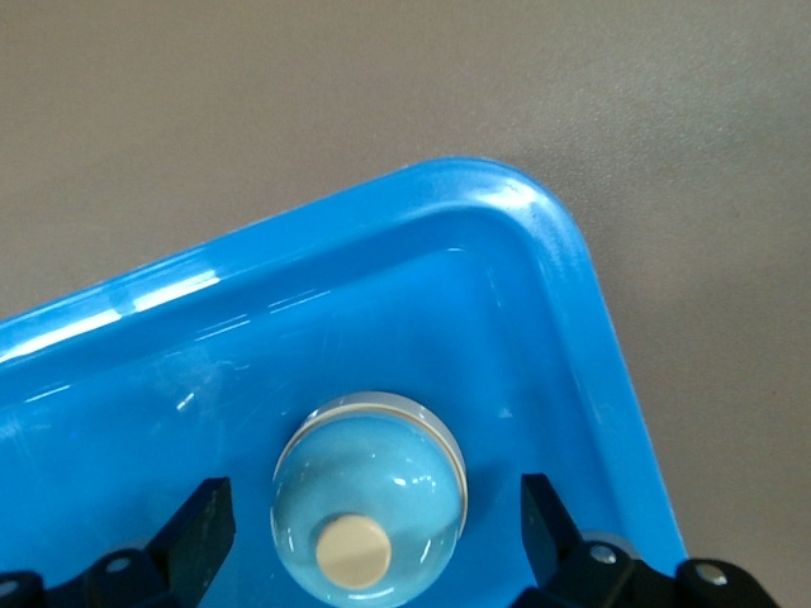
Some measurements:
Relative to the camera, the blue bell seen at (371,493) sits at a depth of 0.134m.
